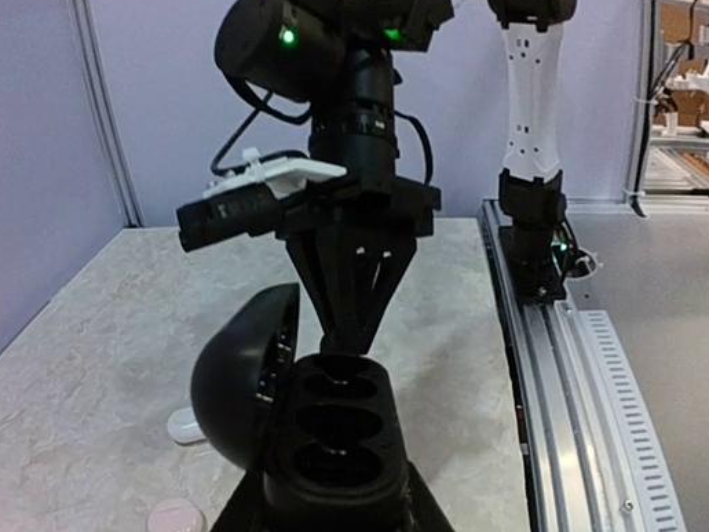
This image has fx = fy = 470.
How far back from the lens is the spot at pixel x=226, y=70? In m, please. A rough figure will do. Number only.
0.24
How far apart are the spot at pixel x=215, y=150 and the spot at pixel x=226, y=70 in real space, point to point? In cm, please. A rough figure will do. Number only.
65
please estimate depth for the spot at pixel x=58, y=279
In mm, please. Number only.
721
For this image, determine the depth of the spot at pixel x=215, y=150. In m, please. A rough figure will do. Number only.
0.85
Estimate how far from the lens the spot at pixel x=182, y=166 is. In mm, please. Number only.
876
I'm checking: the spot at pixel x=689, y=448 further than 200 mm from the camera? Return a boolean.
true
